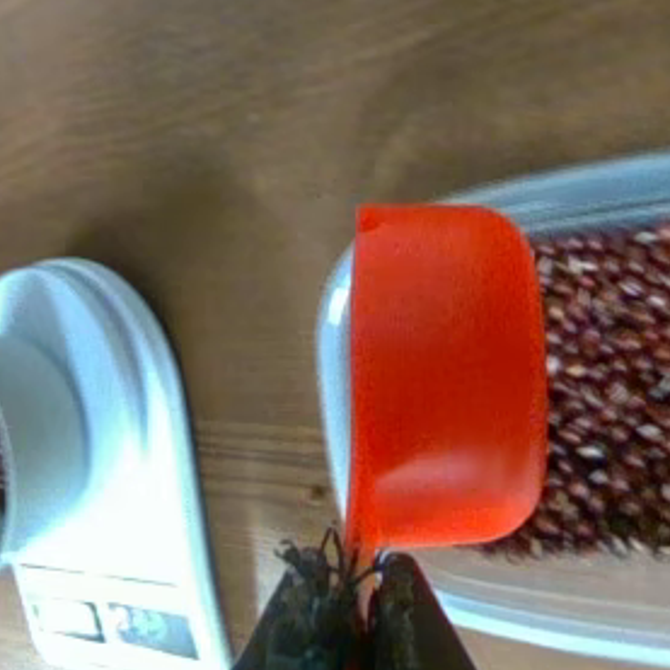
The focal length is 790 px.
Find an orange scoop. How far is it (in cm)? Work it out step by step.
Location: (448, 475)
Edge pixels: (447, 206), (447, 543)
Size in pixels = 543 − 206 = 337 px
Actual size ≈ 4.7 cm
Distance = focal length × actual size / size in pixels = 790 × 4.7 / 337 = 11.0 cm
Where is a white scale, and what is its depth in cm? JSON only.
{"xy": [114, 579], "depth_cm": 39.4}
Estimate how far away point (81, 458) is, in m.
0.361
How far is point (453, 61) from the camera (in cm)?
28.6
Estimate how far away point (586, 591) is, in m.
0.212
